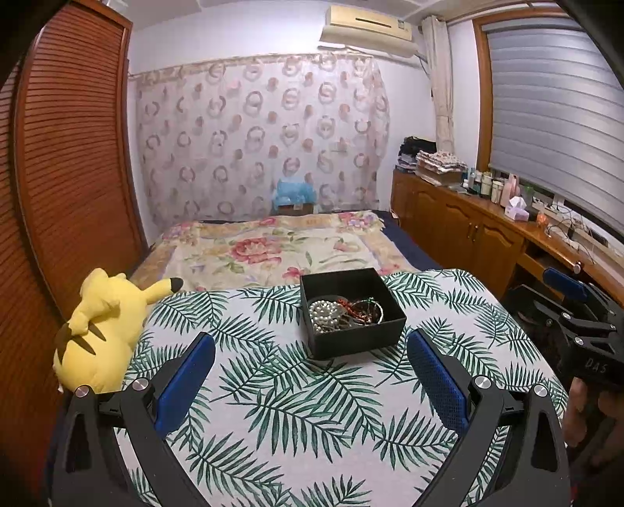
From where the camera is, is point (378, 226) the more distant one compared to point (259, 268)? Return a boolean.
True
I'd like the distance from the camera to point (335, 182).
Approx. 2.12 metres.
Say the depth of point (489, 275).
Approx. 1.18 metres.
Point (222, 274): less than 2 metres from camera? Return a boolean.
True
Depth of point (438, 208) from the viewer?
Approx. 1.61 metres.
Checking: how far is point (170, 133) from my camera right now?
Approx. 1.60 metres.
